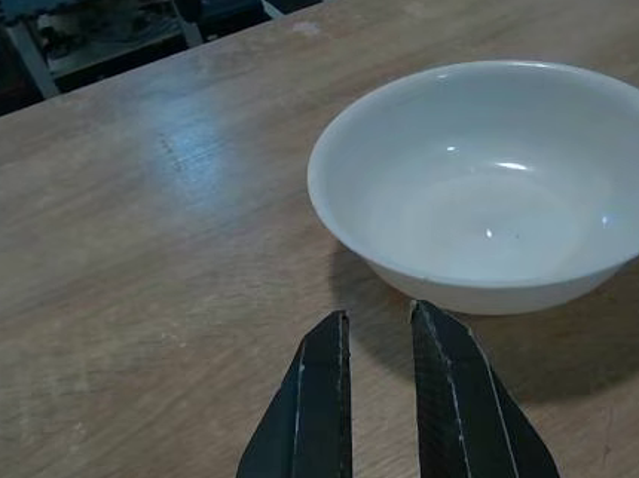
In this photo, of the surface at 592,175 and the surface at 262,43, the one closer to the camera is the surface at 592,175.
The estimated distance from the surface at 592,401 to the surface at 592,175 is 10.2 cm.
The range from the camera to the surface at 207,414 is 22.7 cm.
